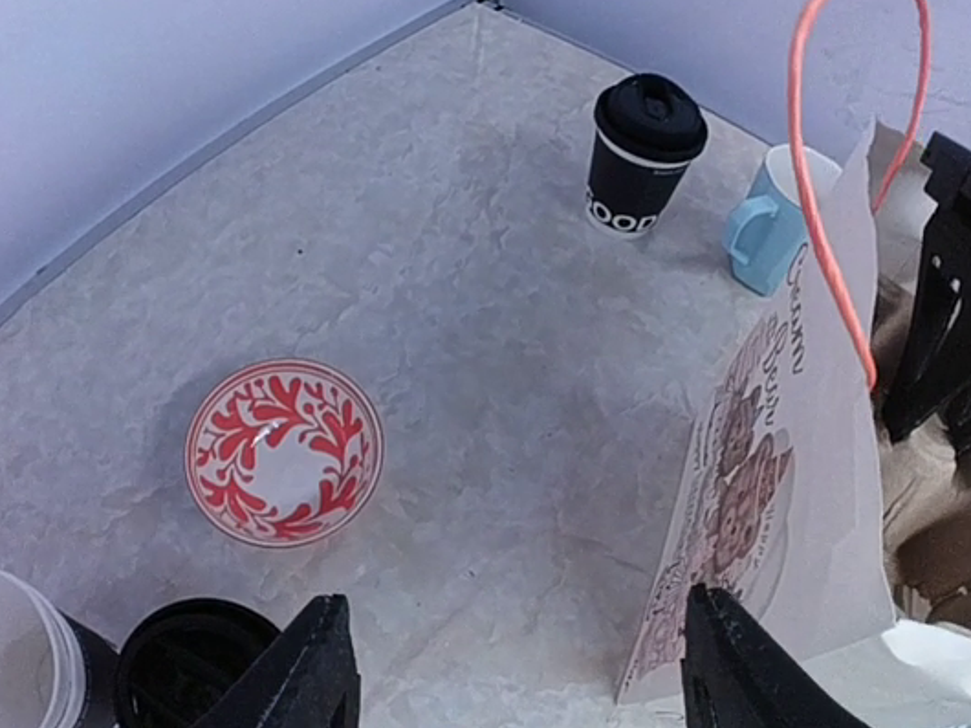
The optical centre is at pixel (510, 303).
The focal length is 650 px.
Give the vector from the gripper fingertips to the light-blue mug in millimetres, in the camera frame with x right, y forward, z up.
Answer:
(191, 374, 108)
Estimate the black lid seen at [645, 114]'s position minus the fingertip point, component-wise along the camera axes x right, y forward, z up, in millimetres.
Answer:
(98, 362, 190)
